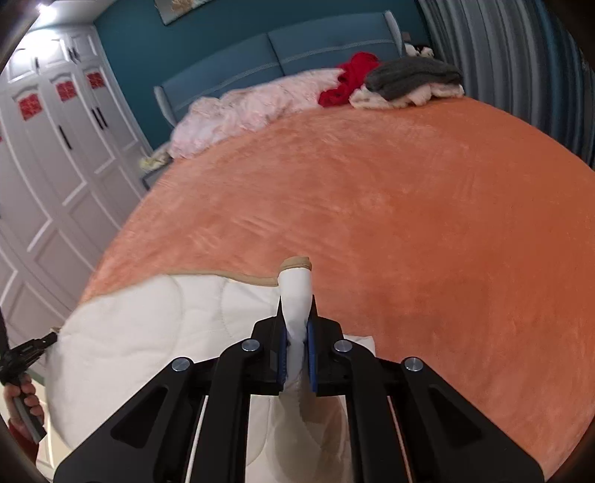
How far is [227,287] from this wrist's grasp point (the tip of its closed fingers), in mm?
189

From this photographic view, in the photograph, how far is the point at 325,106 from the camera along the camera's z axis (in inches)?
39.93

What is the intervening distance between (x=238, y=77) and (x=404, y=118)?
1250 millimetres

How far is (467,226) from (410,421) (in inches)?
12.64

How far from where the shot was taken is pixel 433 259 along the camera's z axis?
25.6cm

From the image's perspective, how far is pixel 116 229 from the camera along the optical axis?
1267 millimetres

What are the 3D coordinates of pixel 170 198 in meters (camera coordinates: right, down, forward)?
(-0.484, -0.161, 0.767)

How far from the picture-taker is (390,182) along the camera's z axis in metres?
0.400

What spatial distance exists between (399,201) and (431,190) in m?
0.071

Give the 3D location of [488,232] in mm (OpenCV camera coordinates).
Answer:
(277, -13, 245)

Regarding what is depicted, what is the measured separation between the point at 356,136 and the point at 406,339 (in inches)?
23.02

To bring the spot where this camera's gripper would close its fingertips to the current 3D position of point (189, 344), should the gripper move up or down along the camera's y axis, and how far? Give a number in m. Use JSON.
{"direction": "down", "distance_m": 0.095}

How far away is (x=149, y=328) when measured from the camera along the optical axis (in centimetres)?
28.0

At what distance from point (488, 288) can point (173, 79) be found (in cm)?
204.0

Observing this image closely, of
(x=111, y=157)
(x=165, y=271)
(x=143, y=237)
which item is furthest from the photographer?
(x=111, y=157)

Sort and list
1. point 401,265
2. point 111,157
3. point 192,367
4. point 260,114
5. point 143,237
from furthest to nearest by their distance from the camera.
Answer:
point 111,157 > point 260,114 > point 143,237 > point 401,265 > point 192,367

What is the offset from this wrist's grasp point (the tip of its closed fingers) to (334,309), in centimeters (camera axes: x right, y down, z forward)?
(4.3, 4.4, 13.1)

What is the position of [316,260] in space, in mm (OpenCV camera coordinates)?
(27, 27, 325)

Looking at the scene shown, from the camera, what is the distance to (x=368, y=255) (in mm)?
299

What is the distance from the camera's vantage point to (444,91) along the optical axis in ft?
2.216

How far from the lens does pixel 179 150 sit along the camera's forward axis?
1.237 meters

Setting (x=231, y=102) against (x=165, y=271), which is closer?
(x=165, y=271)

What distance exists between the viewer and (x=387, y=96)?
0.719m

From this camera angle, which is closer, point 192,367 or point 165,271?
point 192,367

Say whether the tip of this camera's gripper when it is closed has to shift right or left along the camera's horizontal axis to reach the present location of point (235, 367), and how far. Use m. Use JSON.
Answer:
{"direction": "left", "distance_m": 0.021}

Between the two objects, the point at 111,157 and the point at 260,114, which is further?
the point at 111,157

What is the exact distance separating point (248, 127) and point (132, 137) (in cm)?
135.3
